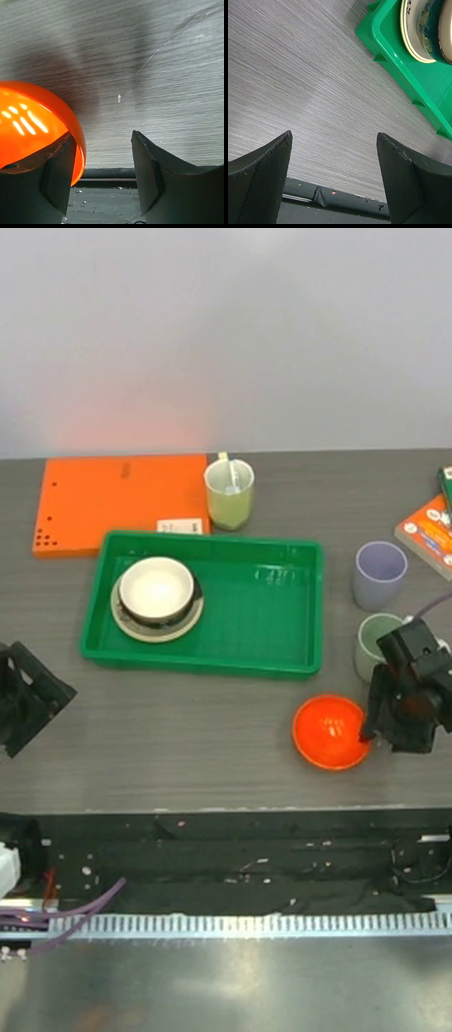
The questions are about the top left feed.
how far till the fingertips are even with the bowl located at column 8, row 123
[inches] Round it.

~1 in

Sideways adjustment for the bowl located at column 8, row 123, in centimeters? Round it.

Left by 9 cm

